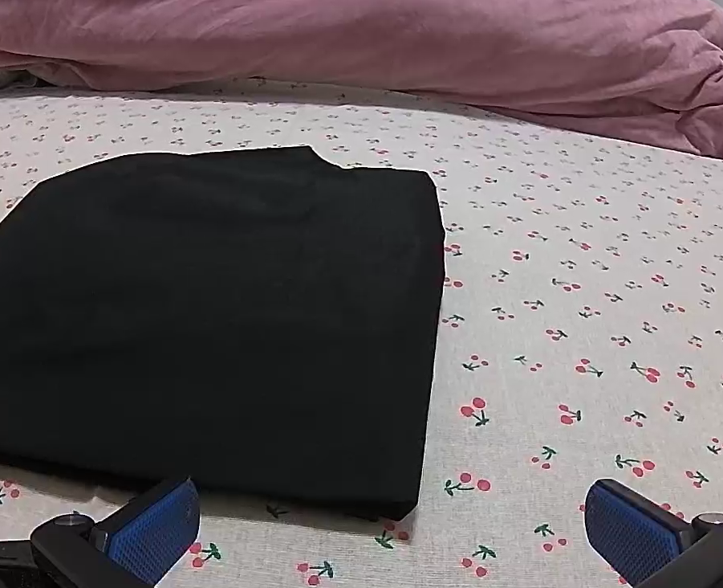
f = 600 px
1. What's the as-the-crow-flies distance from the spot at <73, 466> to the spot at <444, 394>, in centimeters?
The distance is about 15.6 centimeters.
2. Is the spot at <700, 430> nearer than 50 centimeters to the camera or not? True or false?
True.
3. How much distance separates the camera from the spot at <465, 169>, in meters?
0.512 meters from the camera.
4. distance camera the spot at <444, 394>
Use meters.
It's 0.255 meters away.
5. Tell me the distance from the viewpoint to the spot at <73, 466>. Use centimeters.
I'd estimate 19.4 centimeters.
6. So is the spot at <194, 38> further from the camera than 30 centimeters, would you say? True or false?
True.
